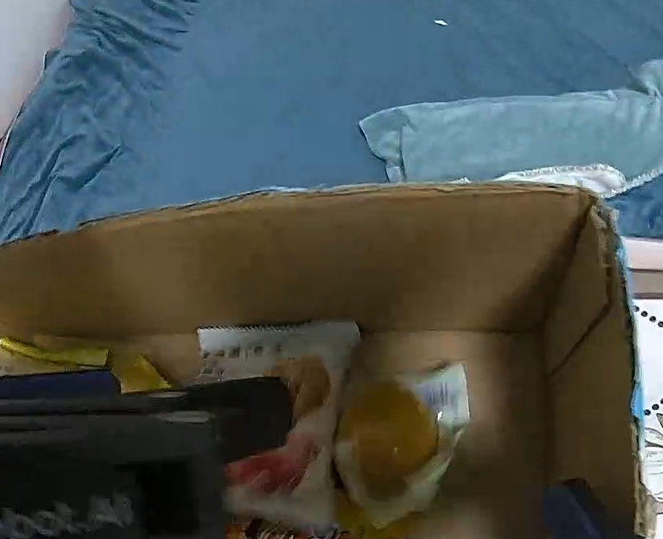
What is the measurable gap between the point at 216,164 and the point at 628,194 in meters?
0.56

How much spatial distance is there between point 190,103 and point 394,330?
71.8cm

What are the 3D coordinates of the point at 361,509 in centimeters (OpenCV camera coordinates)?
(1.0, 8.5, 16.2)

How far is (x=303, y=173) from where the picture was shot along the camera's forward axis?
680 millimetres

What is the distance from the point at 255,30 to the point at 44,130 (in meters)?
0.44

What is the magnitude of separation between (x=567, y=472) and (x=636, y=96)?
51.8cm

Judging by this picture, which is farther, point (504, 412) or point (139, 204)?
point (139, 204)

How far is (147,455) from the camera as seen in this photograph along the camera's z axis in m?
0.06

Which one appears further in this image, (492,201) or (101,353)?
(101,353)

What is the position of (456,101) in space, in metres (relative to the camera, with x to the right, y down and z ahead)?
(0.159, -0.227, 0.616)

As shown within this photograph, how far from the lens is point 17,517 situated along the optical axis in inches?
1.82

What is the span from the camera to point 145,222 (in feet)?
0.47

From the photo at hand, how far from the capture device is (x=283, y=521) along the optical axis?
16.8 centimetres

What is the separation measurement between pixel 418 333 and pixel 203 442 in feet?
0.50

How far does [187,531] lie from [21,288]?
194 mm

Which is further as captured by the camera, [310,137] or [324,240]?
[310,137]

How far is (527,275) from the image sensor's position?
5.73 inches

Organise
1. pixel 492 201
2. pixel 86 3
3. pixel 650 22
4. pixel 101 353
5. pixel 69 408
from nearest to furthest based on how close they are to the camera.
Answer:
pixel 69 408 → pixel 492 201 → pixel 101 353 → pixel 650 22 → pixel 86 3

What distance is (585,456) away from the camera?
0.393 feet

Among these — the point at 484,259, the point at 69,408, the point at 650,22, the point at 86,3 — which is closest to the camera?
the point at 69,408

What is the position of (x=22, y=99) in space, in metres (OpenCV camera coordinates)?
(-0.675, -0.396, 0.881)

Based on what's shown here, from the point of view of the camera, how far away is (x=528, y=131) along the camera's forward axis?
1.702 ft

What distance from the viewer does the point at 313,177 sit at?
2.209 feet
